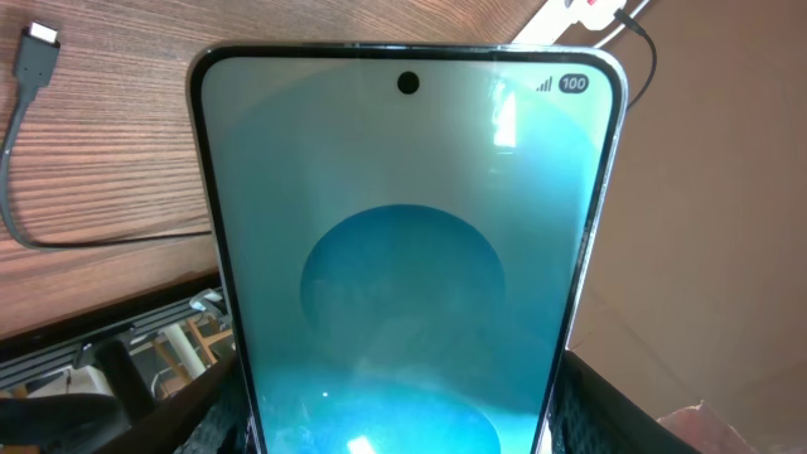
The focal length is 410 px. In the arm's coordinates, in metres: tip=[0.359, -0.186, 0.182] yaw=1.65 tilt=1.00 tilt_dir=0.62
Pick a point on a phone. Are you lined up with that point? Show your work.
Phone: pixel (407, 162)
Spot straight below the gripper: (400, 373)
Error right in the image ≈ 0.023 m
Error up in the image ≈ 0.037 m
Image right, in the arm's axes = (cos(yaw), sin(yaw)) = (cos(1.65), sin(1.65)) = (-0.079, 0.997)
Image up, in the arm's axes = (-sin(yaw), cos(yaw)) = (-0.997, -0.079)
Move = error right · image right + error up · image up = 0.023 · (-0.079, 0.997) + 0.037 · (-0.997, -0.079) = (-0.039, 0.020) m
Goal = tip + move = (0.359, -0.186) + (-0.039, 0.020) = (0.320, -0.166) m
Distance to move = √((-0.039)² + 0.020²) = 0.044 m
Lined up (within 0.02 m)? 0.044 ≥ 0.02, so no
